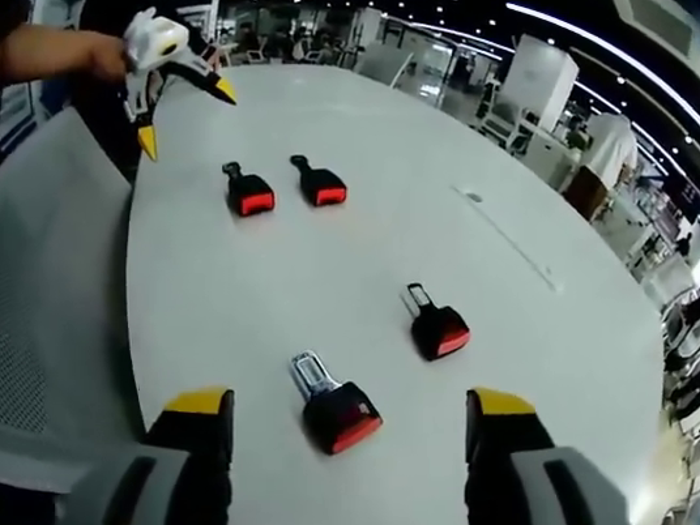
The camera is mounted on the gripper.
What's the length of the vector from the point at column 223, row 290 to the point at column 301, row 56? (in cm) Roughly 607 centimetres
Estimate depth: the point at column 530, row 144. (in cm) Roughly 237 centimetres
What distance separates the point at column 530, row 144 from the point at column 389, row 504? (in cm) Roughly 332 centimetres
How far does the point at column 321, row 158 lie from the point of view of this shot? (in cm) Roughly 49 centimetres
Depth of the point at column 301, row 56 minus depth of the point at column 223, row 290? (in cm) Roughly 423 centimetres
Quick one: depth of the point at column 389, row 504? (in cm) Roughly 16 centimetres
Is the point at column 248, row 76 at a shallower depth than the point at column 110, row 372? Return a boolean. False
